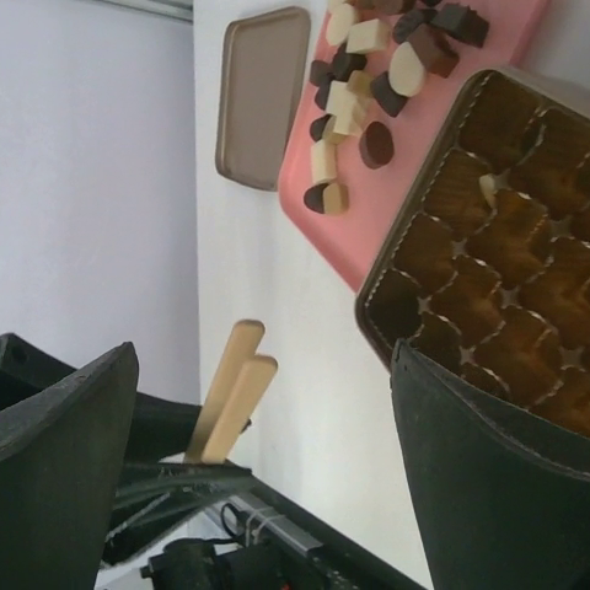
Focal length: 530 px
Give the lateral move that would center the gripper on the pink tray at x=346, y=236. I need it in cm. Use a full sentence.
The left-right offset of the pink tray at x=346, y=236 with respect to the end effector is 7.1 cm right.
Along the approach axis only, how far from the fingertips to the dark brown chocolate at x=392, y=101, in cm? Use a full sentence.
Along where the gripper points, the separation between its tips and the dark brown chocolate at x=392, y=101 is 27.4 cm.
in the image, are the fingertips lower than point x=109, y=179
Yes.
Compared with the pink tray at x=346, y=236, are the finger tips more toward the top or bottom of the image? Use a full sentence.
The finger tips are nearer the bottom of the image than the pink tray at x=346, y=236.
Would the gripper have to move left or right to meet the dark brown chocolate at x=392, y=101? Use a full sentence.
To grasp the dark brown chocolate at x=392, y=101, the jaws have to slide right.
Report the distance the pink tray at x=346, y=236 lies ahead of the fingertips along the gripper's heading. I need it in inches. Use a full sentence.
Looking down the gripper's axis, the fingertips are behind the pink tray at x=346, y=236 by 10.1 in.
